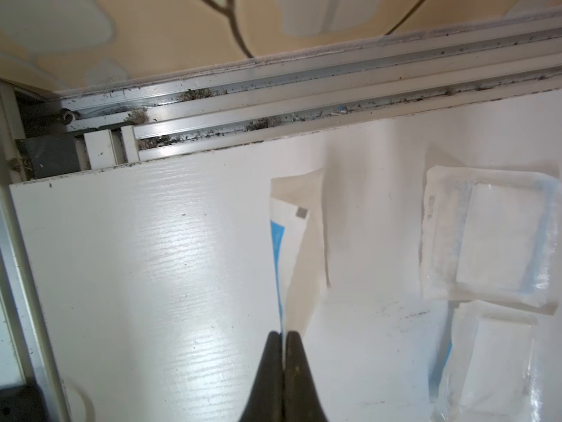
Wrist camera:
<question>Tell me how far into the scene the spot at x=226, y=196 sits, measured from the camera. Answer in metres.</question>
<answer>0.180 metres.</answer>
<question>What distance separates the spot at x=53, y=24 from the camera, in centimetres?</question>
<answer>13.7 centimetres.</answer>
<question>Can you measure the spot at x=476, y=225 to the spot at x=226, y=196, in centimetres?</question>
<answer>19.6 centimetres.</answer>
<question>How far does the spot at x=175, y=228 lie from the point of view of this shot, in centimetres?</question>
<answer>18.1 centimetres.</answer>
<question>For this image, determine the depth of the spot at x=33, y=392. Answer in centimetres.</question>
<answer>18.2 centimetres.</answer>
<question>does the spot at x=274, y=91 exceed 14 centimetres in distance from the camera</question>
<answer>Yep.</answer>
